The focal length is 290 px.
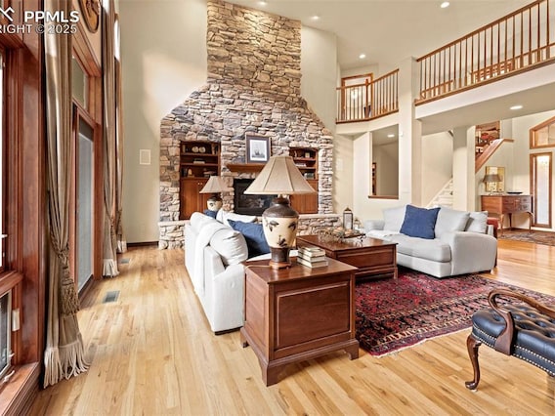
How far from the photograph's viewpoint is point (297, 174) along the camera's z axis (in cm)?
196

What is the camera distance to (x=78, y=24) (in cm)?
256

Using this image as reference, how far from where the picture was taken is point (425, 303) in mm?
2999

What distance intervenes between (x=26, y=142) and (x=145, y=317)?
173 cm

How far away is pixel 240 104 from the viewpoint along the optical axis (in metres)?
6.89

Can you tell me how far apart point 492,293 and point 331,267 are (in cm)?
90

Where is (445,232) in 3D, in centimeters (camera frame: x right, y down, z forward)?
(225, 33, 400)

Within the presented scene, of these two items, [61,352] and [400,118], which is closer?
[61,352]

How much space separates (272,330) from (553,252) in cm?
642

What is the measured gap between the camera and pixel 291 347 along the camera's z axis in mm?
1825

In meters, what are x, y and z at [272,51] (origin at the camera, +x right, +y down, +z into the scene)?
(-0.14, -3.92, 7.32)

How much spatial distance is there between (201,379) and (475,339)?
1.63m

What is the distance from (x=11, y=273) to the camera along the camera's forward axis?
152cm

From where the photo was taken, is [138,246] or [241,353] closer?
[241,353]

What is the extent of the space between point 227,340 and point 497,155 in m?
9.92

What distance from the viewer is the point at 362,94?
966 centimetres

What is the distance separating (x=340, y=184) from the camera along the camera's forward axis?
832 centimetres

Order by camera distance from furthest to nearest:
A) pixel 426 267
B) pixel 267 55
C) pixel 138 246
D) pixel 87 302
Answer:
pixel 267 55 > pixel 138 246 > pixel 426 267 > pixel 87 302

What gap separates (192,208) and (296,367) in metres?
5.06

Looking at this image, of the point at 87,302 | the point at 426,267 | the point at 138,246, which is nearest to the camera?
the point at 87,302

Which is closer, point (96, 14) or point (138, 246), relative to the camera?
point (96, 14)

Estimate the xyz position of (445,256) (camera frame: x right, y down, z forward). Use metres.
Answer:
(2.10, 0.60, 3.74)

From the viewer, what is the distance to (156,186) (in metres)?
6.20
